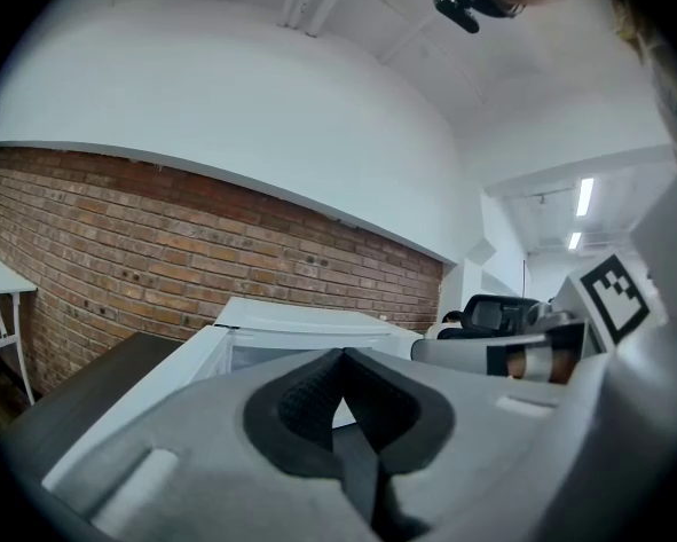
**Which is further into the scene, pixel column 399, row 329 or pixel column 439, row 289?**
pixel column 439, row 289

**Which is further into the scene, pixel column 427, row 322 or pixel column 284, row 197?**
pixel column 427, row 322

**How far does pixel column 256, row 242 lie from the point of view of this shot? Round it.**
about 68 cm

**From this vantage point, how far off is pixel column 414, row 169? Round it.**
about 96 cm

